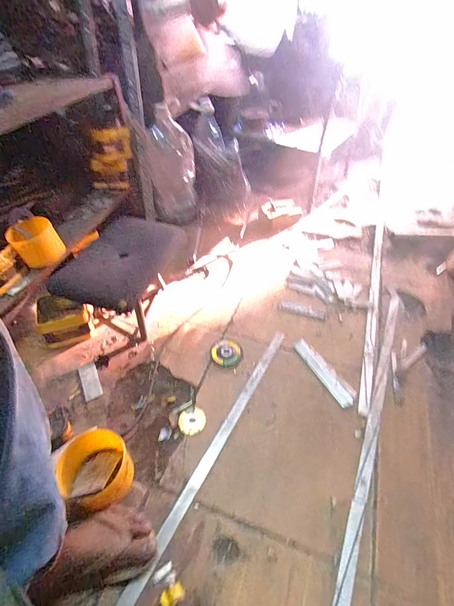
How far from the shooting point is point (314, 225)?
1166mm

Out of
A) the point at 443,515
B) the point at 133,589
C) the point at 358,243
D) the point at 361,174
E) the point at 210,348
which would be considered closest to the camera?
the point at 133,589

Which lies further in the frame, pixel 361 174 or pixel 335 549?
pixel 361 174

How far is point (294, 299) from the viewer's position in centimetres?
91.4

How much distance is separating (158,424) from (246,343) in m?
0.289

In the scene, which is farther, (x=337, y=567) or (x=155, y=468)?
(x=155, y=468)

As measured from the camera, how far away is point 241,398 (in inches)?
27.65

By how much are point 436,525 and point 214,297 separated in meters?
0.692

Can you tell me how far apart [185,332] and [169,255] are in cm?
20.9

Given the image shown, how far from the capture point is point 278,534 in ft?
1.750

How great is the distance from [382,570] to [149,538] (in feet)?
1.243

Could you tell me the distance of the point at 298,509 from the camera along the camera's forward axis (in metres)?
0.557

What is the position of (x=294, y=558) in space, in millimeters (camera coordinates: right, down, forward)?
(110, 416, 509)

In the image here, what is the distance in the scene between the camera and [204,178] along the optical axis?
122.5 centimetres

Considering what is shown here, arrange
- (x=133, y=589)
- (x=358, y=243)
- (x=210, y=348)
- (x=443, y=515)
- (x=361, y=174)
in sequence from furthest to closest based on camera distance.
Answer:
(x=361, y=174) → (x=358, y=243) → (x=210, y=348) → (x=443, y=515) → (x=133, y=589)

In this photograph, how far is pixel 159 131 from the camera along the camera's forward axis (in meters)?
0.945

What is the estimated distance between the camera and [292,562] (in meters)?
0.505

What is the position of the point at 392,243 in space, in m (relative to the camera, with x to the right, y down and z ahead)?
(0.569, -0.206, 1.076)

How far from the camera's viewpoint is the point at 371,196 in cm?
126.2

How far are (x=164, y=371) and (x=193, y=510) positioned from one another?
0.986 feet

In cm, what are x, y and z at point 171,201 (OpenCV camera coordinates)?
(-20.0, -36.4, 112.1)

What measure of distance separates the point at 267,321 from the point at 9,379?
0.624 meters

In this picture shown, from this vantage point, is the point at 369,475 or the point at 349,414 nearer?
the point at 369,475
